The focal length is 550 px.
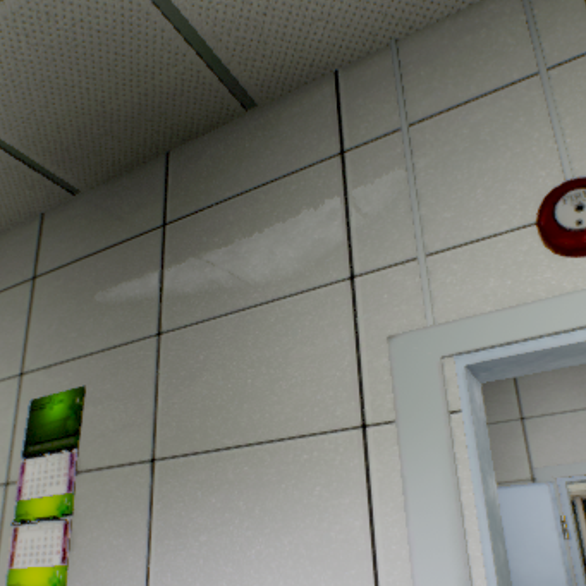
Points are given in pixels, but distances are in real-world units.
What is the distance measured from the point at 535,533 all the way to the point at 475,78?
3.37 meters

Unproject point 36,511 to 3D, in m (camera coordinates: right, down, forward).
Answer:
(-1.01, 0.87, 2.09)

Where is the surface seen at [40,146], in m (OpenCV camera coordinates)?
(-1.06, -0.59, 2.48)

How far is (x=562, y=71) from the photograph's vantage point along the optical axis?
169cm

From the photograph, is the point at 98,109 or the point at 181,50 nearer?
the point at 181,50

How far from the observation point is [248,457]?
5.61 ft

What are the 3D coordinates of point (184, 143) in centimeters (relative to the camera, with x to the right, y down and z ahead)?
(-46, -61, 249)

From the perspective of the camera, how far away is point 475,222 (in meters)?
1.64

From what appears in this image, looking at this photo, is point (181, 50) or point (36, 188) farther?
point (36, 188)

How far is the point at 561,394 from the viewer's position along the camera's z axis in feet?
13.8

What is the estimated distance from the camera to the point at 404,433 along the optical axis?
57.6 inches

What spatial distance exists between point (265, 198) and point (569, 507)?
340 centimetres

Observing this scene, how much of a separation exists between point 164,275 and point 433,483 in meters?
1.36

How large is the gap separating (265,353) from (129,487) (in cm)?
70

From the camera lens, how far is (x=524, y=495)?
3.94m

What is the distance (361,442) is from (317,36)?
1.41 meters

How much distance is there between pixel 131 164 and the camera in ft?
8.50

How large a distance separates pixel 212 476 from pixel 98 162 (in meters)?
1.54

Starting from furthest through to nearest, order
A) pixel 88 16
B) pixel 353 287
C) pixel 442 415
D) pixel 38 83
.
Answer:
pixel 38 83, pixel 88 16, pixel 353 287, pixel 442 415

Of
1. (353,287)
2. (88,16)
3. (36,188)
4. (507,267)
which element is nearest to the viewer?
(507,267)

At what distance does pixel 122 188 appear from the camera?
103 inches

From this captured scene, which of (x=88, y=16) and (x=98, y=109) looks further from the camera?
(x=98, y=109)

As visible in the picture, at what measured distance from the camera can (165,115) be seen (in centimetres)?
235
